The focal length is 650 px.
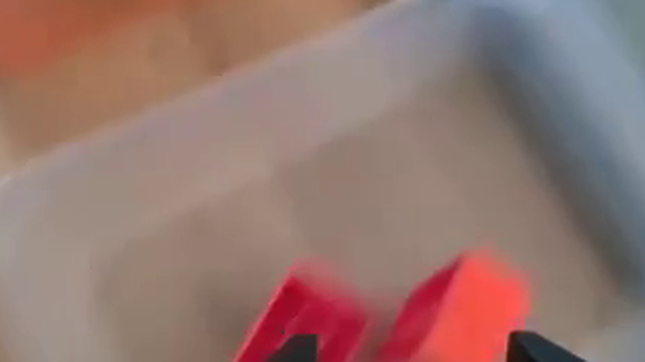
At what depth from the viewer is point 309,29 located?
263 mm

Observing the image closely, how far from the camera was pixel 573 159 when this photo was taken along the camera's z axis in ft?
0.789

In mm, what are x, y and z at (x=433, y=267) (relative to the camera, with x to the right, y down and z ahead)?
(41, 32, 233)

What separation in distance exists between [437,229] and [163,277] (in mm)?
100

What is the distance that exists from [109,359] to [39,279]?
3.6cm

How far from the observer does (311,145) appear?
0.245 meters

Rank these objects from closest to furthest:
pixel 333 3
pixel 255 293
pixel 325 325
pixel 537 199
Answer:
1. pixel 325 325
2. pixel 255 293
3. pixel 537 199
4. pixel 333 3

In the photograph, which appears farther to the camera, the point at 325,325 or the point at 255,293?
the point at 255,293

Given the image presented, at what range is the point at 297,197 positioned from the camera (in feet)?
0.779

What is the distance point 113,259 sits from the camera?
225mm

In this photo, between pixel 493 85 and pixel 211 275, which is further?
pixel 493 85

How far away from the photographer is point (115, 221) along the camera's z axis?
0.751 ft

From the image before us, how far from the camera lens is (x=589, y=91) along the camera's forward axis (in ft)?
0.705

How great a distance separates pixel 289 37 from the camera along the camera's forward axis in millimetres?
262

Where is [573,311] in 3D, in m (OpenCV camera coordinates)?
(0.093, 0.048, 0.232)

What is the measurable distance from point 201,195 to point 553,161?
13.6 cm

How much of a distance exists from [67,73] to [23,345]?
9.9 centimetres

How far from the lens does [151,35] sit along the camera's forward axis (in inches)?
10.07

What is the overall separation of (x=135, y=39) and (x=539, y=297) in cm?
18.0

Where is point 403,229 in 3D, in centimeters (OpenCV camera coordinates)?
(3.0, 1.8, 23.7)

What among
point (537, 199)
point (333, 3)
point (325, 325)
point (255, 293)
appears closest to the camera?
point (325, 325)

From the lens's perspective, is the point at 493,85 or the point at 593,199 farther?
the point at 493,85

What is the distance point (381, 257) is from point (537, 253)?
60 millimetres
